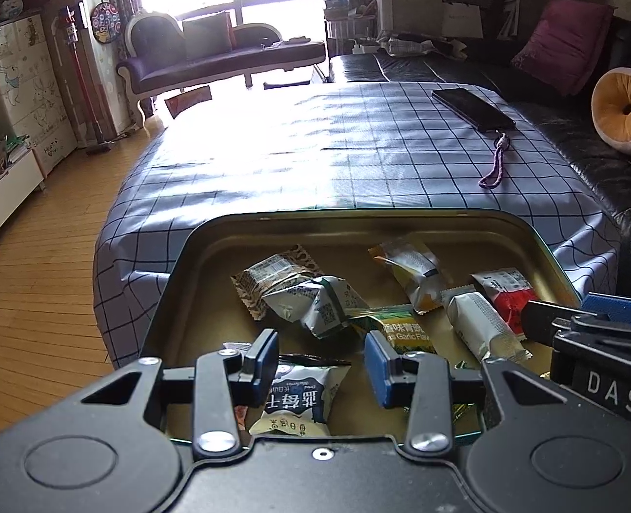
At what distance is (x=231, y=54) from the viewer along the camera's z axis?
2.460m

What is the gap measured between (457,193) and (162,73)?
275.9cm

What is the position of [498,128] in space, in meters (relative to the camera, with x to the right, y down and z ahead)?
(0.288, -0.202, 0.497)

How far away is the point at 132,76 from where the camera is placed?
2342 mm

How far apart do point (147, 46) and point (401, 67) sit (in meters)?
2.137

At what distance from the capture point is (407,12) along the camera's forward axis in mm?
1952

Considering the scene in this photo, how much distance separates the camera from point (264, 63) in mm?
2495

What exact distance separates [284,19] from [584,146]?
2.766 metres

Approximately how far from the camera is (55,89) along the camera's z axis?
2.098m

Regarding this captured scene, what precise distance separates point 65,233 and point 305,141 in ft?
5.353

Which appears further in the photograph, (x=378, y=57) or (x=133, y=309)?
(x=378, y=57)

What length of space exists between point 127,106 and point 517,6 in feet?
10.152

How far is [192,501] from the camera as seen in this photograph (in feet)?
0.149

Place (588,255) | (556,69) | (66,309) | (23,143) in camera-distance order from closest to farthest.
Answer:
1. (588,255)
2. (66,309)
3. (556,69)
4. (23,143)

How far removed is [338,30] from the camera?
92.52 inches

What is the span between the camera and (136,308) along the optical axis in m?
0.361

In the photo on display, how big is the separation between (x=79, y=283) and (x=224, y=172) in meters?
1.164

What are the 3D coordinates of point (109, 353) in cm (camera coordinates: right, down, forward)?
(-25.3, 11.9, 38.4)

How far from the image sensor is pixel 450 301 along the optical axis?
249 millimetres

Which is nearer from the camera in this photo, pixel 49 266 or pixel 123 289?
pixel 123 289

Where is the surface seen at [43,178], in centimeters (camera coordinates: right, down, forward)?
(-189.3, -52.8, 196.6)

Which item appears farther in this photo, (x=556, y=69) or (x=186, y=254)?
(x=556, y=69)

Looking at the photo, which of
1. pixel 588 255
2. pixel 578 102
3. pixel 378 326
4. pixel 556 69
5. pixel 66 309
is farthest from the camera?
pixel 556 69
